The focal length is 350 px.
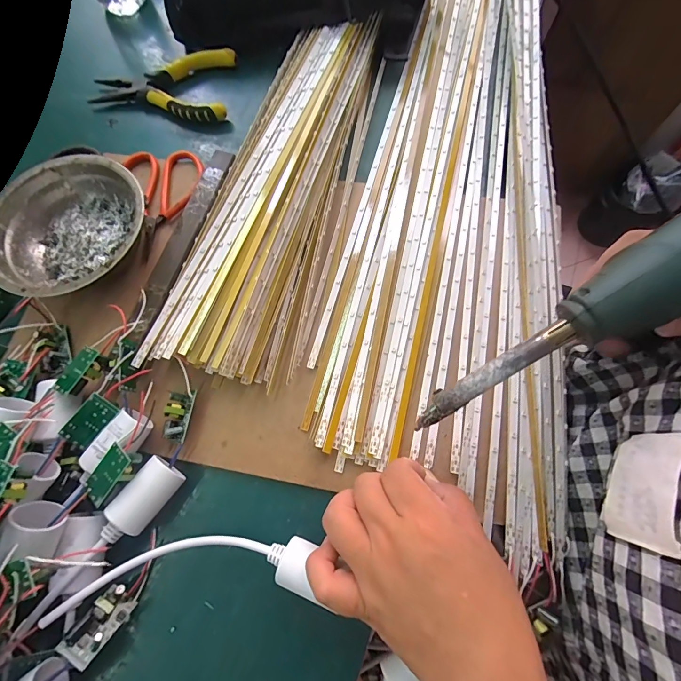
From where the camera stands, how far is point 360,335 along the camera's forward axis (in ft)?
0.897

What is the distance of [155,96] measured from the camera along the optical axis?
0.358 meters

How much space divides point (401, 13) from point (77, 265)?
0.374 m

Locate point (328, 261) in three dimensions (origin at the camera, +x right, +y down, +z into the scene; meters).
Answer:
(-0.010, -0.066, 0.298)

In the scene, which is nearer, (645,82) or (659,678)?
(659,678)

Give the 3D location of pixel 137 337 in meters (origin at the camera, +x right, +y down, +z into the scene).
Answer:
(-0.157, -0.002, 0.273)

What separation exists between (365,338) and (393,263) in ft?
0.225

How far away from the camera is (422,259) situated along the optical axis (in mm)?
292

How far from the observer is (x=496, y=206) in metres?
0.309

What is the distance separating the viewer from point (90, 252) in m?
0.299

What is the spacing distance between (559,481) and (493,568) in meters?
0.094

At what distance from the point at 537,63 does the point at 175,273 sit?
1.284ft

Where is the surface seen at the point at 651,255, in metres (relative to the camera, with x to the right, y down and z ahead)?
(0.151, -0.041, 0.172)

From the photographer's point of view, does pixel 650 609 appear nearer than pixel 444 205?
Yes

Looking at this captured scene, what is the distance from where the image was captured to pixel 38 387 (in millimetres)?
253

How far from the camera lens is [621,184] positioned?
2.799ft

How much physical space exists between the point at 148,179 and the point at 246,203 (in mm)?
115

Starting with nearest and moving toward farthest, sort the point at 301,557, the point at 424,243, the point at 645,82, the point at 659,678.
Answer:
the point at 659,678
the point at 301,557
the point at 424,243
the point at 645,82

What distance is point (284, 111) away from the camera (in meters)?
0.326

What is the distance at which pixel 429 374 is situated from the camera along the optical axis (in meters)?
0.269

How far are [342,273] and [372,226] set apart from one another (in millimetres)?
48

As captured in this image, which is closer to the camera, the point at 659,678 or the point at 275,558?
the point at 659,678

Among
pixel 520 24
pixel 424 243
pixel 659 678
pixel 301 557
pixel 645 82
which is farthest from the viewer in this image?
pixel 645 82
